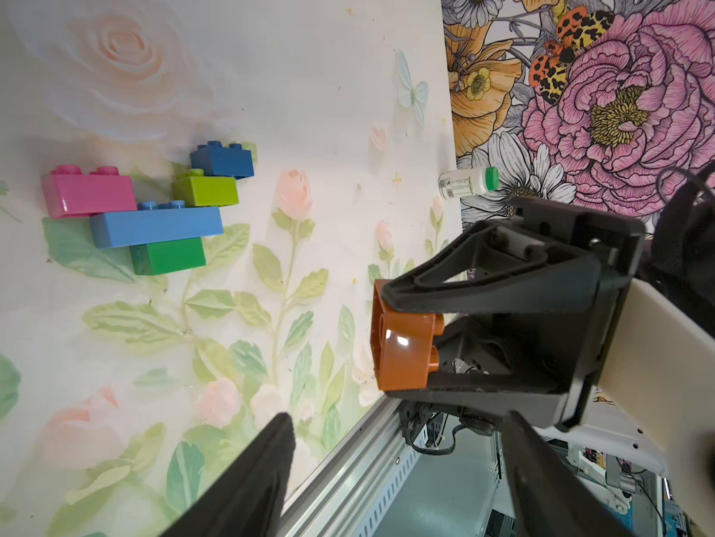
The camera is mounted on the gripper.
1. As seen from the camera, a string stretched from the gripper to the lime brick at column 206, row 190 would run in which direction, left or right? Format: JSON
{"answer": "left"}
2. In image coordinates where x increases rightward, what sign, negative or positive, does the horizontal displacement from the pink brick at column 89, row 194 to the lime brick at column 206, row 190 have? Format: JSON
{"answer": "positive"}
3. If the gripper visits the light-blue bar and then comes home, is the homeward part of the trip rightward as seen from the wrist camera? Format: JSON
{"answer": "yes"}
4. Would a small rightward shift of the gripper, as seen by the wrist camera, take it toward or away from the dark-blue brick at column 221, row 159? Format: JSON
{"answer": "away from"}
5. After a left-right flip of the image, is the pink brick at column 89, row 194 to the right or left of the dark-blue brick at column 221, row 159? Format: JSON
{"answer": "right"}
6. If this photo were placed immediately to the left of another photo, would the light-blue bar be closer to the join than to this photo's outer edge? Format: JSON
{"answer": "no"}
